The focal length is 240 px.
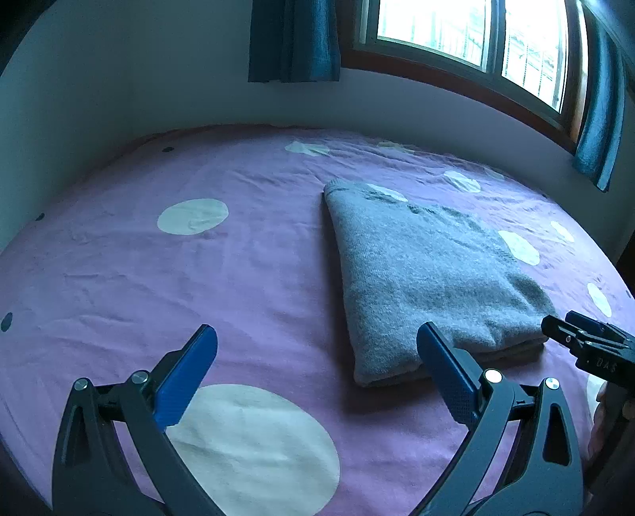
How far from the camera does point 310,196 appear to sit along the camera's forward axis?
345 millimetres

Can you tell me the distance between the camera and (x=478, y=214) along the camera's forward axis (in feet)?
1.210

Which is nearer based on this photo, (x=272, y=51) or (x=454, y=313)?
(x=454, y=313)

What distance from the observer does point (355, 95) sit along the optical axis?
0.623 metres

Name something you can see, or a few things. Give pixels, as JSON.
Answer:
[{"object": "bright window", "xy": [468, 35]}]

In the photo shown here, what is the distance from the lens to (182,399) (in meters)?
0.066

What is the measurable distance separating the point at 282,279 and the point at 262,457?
150mm

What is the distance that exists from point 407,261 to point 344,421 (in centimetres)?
13.6

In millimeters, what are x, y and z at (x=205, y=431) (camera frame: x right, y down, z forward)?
(-66, 103, 105)

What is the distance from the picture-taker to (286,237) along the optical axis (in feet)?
0.877

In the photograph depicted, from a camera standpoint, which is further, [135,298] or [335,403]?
[135,298]

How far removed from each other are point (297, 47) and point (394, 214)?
57.5cm

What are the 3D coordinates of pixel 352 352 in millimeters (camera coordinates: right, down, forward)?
(25, 70, 167)

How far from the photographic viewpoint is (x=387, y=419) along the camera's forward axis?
12.6 cm

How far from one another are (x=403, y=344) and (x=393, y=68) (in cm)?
78.9

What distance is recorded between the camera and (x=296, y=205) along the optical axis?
0.322 metres

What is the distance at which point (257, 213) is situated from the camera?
0.298 m

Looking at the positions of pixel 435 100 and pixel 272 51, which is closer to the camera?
pixel 272 51
